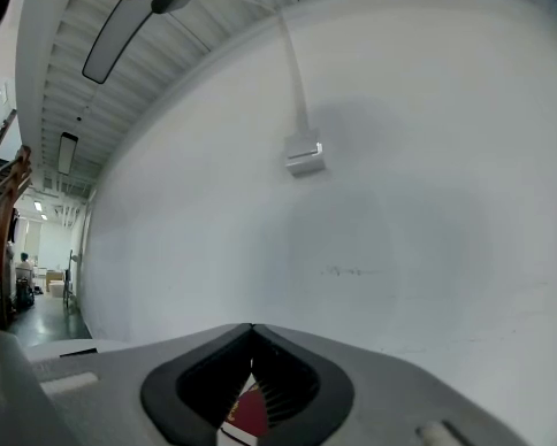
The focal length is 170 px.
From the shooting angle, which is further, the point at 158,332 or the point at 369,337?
the point at 158,332

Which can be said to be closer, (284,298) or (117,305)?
(284,298)

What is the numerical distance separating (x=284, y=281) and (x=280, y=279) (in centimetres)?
1.1

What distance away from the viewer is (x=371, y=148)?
345 millimetres

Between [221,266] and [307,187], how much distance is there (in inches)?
11.87

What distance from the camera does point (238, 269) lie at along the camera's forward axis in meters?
0.42

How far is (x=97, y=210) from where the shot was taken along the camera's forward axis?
1.51 metres

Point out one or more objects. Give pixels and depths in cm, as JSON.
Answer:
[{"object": "white wall", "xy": [409, 177], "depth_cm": 30.2}]

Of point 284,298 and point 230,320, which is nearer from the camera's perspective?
point 284,298

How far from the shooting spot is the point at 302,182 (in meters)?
0.40

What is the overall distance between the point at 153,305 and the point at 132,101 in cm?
189.0

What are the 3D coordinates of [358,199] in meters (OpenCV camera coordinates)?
(0.159, -0.048, 0.337)

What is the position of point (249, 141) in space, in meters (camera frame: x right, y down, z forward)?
(-0.084, -0.247, 0.501)

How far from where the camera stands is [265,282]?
382 millimetres

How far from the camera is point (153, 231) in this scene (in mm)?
654

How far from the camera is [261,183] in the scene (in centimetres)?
44.7

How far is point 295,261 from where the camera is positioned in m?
0.36

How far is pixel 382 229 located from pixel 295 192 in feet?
0.65
